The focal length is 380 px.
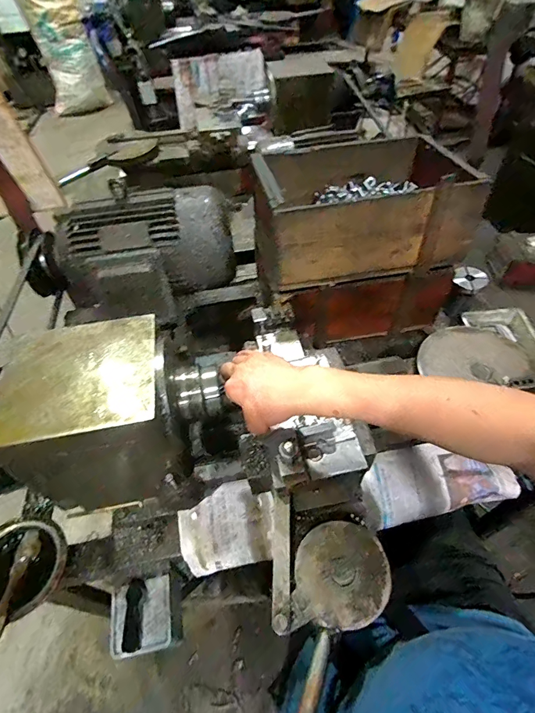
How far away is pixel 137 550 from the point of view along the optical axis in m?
0.594

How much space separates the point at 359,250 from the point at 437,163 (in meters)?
0.257

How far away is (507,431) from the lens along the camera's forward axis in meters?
0.313

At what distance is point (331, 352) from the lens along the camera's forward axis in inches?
24.64

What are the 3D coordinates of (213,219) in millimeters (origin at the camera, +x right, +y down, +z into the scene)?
(-97, -243, 672)

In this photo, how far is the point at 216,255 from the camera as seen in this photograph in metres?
0.699

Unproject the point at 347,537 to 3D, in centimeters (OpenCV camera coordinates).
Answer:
(8.9, 20.2, 42.2)

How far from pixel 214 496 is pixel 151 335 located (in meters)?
0.290

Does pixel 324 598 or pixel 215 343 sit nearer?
pixel 324 598

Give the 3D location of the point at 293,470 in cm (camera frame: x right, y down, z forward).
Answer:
(2.8, 12.2, 40.6)

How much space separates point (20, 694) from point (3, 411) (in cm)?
115.8

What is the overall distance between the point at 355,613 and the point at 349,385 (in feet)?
0.767

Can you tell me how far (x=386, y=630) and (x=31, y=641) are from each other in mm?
1165

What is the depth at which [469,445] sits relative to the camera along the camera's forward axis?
33.7 centimetres

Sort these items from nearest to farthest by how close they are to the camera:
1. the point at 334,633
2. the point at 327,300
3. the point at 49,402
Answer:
the point at 334,633, the point at 49,402, the point at 327,300

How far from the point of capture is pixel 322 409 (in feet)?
1.235

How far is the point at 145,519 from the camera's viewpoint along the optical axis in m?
0.610

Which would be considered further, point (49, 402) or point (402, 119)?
point (402, 119)

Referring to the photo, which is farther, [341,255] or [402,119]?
[402,119]

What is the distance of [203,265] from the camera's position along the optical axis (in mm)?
707

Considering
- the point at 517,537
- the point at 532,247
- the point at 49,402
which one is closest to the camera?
the point at 49,402

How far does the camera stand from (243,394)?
403 mm

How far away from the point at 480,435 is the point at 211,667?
1.146 metres
